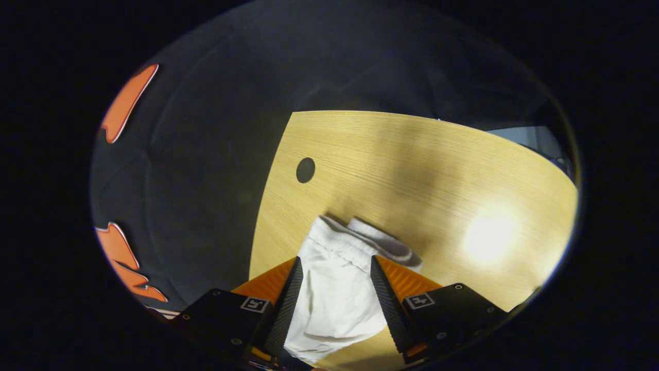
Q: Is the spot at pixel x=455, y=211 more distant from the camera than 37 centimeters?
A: No.
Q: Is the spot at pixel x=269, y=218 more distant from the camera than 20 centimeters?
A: Yes.
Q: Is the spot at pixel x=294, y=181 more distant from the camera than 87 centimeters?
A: No.
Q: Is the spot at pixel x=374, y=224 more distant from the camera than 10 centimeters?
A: Yes.
